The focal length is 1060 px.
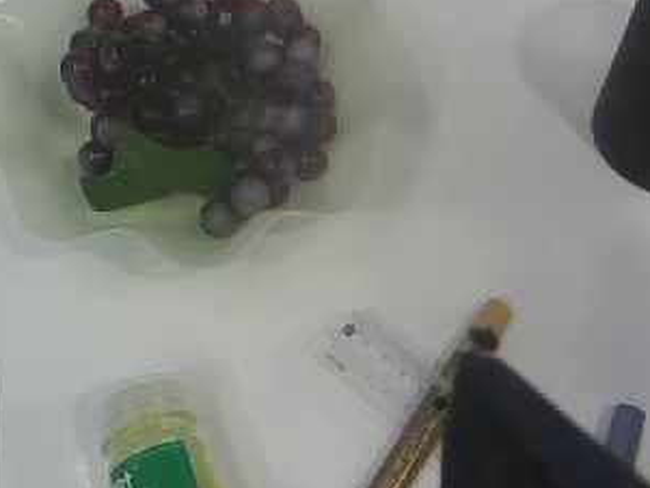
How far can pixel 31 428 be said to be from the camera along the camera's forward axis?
0.47 meters

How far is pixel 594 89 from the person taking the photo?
576mm

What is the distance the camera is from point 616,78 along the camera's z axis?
0.52 m

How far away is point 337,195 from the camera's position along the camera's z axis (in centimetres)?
49.6

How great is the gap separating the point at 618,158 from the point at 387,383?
167 mm

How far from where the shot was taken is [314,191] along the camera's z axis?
50.6cm

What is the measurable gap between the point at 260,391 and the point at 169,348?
0.05 metres

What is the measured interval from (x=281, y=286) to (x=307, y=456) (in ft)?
0.27

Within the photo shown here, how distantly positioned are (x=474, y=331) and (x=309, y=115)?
0.13m

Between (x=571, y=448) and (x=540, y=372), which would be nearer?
(x=571, y=448)

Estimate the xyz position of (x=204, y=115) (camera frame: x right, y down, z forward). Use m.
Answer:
(-0.057, -0.061, 0.500)

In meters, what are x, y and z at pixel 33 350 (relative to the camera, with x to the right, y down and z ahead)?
(-0.135, 0.050, 0.486)

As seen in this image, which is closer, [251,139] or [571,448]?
[571,448]

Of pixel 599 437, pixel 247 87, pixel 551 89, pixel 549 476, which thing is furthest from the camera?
pixel 551 89

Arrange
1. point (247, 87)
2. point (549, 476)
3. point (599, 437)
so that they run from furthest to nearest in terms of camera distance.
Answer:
point (247, 87)
point (599, 437)
point (549, 476)

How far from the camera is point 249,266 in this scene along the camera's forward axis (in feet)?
1.69

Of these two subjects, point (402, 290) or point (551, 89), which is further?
point (551, 89)

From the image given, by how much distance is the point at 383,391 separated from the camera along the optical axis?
48.2 centimetres

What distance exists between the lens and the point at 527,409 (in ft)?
0.35

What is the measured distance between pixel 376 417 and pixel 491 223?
4.61 inches

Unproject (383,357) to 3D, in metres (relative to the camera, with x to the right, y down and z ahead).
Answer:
(0.025, 0.050, 0.491)

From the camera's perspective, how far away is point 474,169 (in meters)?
0.55

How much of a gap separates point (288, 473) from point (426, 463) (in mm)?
58
